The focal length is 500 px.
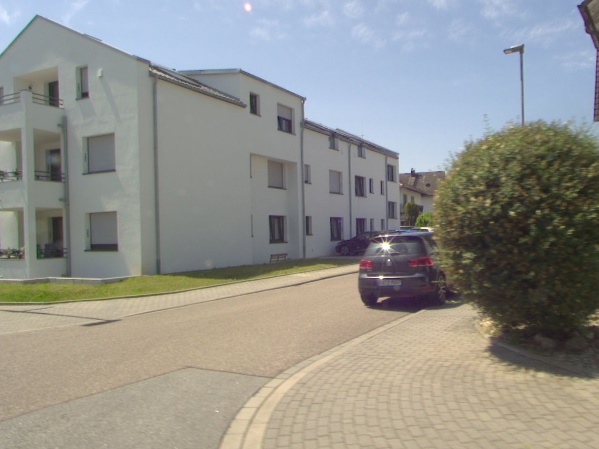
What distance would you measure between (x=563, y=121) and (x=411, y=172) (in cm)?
7019

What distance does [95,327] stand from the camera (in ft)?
29.6

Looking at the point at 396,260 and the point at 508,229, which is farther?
the point at 396,260

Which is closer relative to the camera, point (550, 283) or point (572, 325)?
point (550, 283)

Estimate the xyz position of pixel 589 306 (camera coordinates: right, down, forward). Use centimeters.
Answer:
(332, 91, 534)

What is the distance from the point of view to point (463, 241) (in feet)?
17.9

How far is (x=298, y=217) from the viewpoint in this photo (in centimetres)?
2807

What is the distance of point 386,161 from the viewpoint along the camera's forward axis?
38.8 m

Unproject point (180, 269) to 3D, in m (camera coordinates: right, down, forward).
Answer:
(-4.65, 1.72, 20.60)

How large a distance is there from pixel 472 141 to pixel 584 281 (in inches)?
81.1

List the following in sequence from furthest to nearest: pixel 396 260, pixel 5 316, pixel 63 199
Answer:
1. pixel 63 199
2. pixel 5 316
3. pixel 396 260

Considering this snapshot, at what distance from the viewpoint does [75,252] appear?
2107 centimetres

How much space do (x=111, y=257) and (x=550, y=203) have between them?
18032 millimetres

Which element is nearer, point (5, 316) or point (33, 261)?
point (5, 316)

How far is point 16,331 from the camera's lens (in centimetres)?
908

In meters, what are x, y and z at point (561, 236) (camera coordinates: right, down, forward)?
(2.69, 0.12, 4.85)

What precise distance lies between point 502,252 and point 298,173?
23.4 m

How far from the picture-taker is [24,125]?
2021cm

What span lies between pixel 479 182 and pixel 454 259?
967mm

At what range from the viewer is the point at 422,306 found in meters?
10.2

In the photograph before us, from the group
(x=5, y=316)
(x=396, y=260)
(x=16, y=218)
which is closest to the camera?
(x=396, y=260)

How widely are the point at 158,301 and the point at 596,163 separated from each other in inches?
389

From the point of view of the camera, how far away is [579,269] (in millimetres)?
4892
